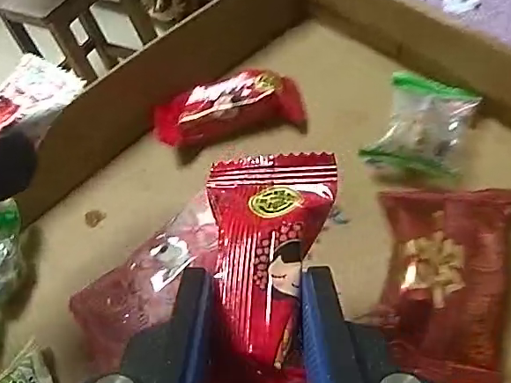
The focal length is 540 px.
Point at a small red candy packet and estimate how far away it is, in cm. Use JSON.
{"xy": [252, 99], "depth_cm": 23.3}
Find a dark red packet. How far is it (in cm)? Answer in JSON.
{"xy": [438, 313], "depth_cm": 15.1}
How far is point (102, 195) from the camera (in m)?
0.24
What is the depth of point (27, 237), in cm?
23.6
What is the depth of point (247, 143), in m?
0.24
